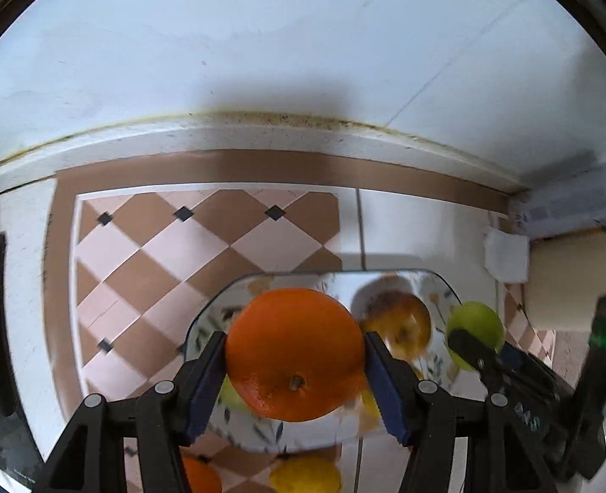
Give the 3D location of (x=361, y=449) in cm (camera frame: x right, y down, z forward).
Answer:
(6.7, 21.8, 21.5)

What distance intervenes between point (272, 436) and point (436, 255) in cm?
25.2

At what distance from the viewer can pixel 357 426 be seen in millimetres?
198

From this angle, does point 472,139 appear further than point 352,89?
Yes

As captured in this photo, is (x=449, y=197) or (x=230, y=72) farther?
(x=449, y=197)

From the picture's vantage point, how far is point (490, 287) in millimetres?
289

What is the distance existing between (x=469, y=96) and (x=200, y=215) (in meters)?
0.25

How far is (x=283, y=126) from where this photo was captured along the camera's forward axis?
202mm

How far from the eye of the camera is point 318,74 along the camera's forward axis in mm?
155

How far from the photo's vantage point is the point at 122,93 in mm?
134

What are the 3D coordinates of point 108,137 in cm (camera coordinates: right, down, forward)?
(-16.7, -9.9, 16.6)

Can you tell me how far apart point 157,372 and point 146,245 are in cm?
11.4

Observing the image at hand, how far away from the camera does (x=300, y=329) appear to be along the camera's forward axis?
0.09 m

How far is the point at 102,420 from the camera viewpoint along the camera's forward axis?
0.04 metres

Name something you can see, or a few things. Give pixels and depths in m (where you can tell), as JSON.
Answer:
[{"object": "glass plate", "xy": [440, 284]}, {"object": "lemon", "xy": [307, 483], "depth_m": 0.151}, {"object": "paper roll", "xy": [576, 281]}, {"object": "green apple", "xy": [478, 318], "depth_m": 0.171}]

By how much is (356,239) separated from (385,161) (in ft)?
0.32

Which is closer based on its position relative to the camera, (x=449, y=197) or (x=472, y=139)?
(x=472, y=139)

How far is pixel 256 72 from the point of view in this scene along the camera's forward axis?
5.84 inches
